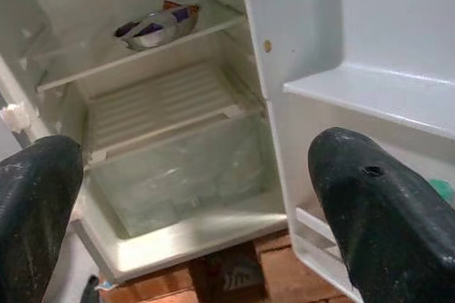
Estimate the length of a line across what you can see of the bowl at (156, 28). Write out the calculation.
True size ≈ 13.5 cm
Edges: (121, 40), (197, 15)
Apparent size = √((197 - 121)² + (40 - 15)²) = 80 px
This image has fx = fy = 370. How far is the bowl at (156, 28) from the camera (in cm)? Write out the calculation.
Distance from the camera = focal length · true size / apparent size = 370 · 13.5 / 80 = 62.4 cm
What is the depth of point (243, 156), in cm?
77.0
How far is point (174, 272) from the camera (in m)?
0.797
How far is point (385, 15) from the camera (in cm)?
36.4
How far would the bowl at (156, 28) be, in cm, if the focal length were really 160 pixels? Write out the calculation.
Distance from the camera = focal length · true size / apparent size = 160 · 13.5 / 80 = 27.0 cm
